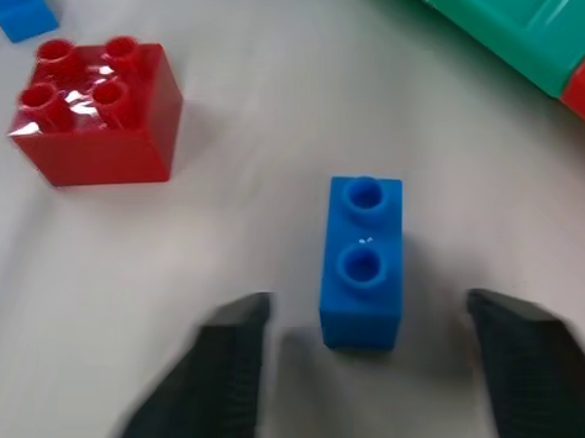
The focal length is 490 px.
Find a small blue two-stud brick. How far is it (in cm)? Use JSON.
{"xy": [363, 262], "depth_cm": 9.6}
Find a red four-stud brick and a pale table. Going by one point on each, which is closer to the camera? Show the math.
Red four-stud brick: at (96, 110), depth ≈ 11.6 cm
Pale table: at (269, 144), depth ≈ 13.9 cm
Depths: 11.6 < 13.9
Answer: red four-stud brick
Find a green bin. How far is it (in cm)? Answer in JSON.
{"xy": [539, 14], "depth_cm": 12.0}
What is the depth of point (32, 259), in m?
0.12
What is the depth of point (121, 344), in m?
0.11
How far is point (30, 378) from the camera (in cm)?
10.9
